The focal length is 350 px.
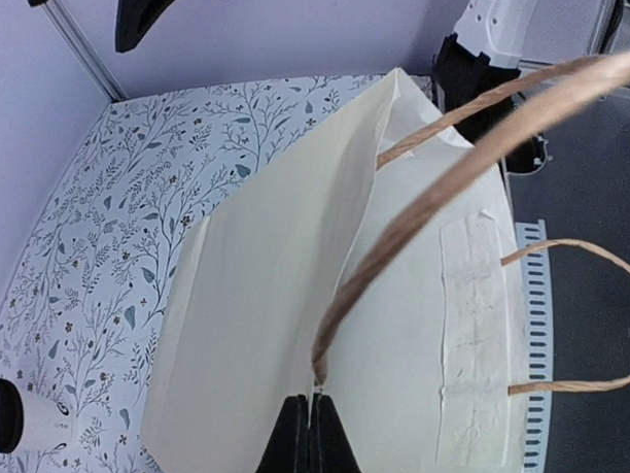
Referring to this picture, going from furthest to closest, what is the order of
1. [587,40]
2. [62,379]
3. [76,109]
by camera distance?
1. [76,109]
2. [587,40]
3. [62,379]

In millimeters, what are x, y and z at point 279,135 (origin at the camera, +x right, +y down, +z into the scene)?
(-52, -149, 502)

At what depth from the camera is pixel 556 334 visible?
29.2 centimetres

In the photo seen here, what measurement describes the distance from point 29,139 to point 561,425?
3.080ft

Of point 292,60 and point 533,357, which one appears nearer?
point 533,357

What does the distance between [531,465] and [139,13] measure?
0.456 meters

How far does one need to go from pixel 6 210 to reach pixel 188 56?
0.482m

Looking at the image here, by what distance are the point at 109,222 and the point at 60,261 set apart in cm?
12.0

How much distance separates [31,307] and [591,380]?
780 millimetres

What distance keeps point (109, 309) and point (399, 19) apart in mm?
621

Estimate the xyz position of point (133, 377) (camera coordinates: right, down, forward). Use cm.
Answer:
(-21.8, 17.1, 36.2)

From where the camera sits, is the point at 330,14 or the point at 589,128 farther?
the point at 330,14

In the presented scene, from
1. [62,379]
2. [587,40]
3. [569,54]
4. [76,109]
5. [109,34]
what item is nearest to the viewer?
[62,379]

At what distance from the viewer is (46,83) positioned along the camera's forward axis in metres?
0.539

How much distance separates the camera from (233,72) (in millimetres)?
640

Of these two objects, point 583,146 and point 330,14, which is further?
point 330,14

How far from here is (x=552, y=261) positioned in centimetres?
32.9

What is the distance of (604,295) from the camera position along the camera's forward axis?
29.4cm

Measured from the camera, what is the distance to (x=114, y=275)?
441 millimetres

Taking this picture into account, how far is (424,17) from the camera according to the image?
47.3 cm

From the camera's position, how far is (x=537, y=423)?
25.7 centimetres

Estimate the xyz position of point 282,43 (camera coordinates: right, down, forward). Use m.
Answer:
(-0.057, -0.347, 0.566)

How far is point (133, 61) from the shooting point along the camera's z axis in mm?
638
